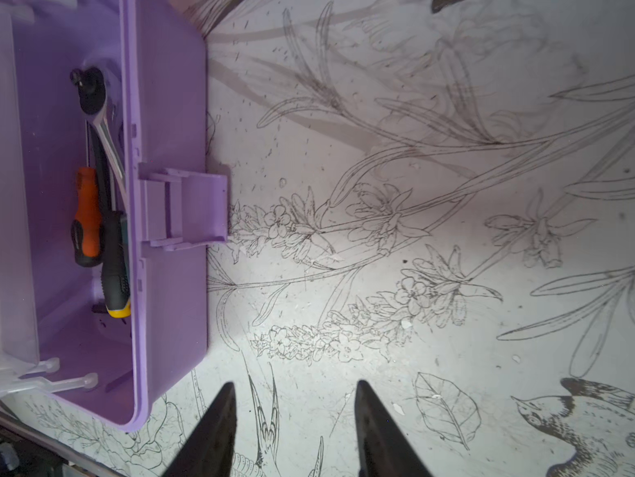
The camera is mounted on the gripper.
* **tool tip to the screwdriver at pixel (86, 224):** 24 centimeters
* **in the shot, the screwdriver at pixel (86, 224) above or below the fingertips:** above
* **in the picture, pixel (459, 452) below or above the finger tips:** below
